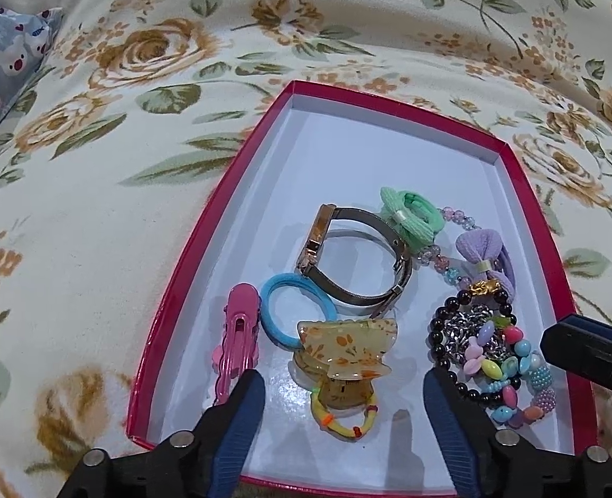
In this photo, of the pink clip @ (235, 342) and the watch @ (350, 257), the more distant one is the watch.
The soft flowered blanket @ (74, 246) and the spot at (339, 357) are 19.3 cm apart.
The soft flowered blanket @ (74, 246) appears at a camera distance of 18.5 cm.
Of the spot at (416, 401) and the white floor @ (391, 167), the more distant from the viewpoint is the white floor @ (391, 167).
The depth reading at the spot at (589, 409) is 10.5 cm.
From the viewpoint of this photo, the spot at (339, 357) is 12.0 cm away.
